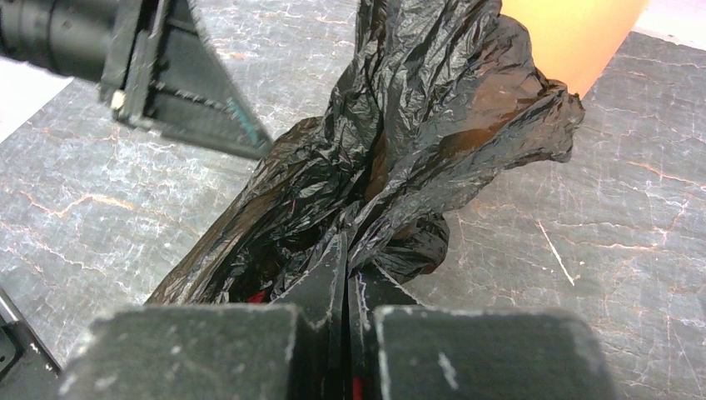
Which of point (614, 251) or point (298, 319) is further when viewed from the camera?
point (614, 251)

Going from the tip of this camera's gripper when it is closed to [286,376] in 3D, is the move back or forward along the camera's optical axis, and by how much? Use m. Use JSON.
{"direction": "back", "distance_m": 0.117}

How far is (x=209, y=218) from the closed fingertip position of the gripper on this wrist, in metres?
0.322

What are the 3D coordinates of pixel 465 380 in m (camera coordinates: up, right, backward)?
(-0.015, 0.010, -0.030)

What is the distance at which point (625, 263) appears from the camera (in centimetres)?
33.1

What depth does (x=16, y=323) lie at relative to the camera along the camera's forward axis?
407 millimetres

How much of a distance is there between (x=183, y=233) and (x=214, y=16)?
383 millimetres

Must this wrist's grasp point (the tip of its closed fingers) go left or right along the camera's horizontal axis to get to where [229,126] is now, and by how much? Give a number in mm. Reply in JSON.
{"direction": "left", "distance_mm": 75}

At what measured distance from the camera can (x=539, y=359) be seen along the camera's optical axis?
31 mm

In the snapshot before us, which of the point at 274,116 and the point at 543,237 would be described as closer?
the point at 543,237

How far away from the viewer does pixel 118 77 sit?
20.0 centimetres

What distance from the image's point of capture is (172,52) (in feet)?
0.680

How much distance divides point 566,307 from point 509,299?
49 mm

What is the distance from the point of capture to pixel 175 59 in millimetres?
208

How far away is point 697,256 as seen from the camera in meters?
0.324

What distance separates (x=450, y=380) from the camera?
3.0 centimetres

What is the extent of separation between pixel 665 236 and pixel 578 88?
0.538ft

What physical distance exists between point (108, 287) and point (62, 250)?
0.094 metres

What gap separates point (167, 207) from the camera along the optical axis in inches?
17.40

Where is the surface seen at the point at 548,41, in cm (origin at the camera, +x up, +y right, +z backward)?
(11.0, 13.5, -24.5)

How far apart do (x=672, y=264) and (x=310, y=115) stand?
408 mm

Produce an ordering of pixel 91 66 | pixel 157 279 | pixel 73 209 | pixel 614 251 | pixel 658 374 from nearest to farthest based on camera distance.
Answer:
pixel 91 66, pixel 658 374, pixel 614 251, pixel 157 279, pixel 73 209

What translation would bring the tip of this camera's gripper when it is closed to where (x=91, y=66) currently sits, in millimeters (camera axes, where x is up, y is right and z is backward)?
(97, -154, -64)

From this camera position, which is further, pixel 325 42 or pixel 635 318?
pixel 325 42

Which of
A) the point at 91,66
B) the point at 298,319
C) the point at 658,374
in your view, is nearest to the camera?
the point at 298,319

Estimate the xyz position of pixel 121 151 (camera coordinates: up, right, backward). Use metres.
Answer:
(0.069, -0.318, -0.496)

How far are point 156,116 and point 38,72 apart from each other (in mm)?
604
